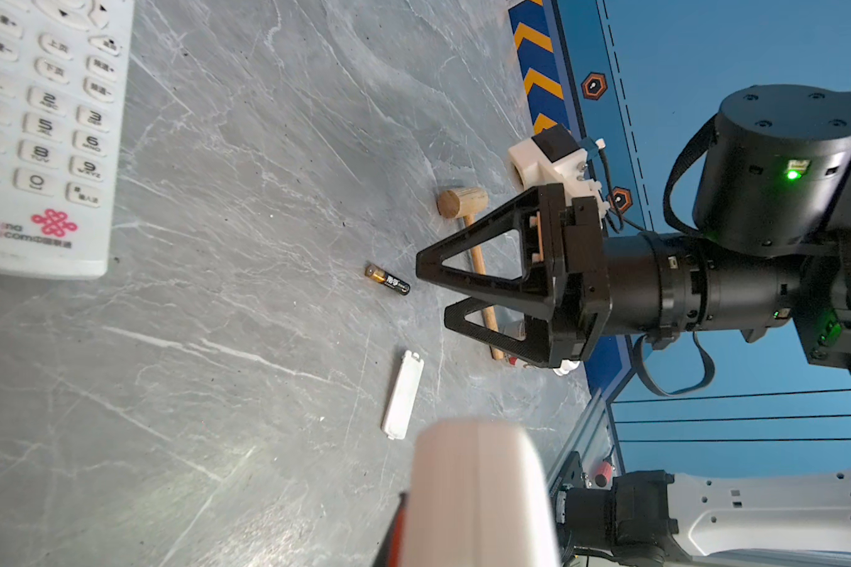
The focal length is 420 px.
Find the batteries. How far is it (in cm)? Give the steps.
Location: (388, 282)
Opposite edges: (364, 267), (410, 290)
Size in the image = √((410 − 364)² + (290 − 267)²) = 51 px
Actual size ≈ 4.3 cm
Distance = focal length × actual size ÷ size in the image = 420 × 4.3 ÷ 51 = 35.4 cm
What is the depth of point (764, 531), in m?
0.39
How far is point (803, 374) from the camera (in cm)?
66.9
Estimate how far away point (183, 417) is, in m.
0.20
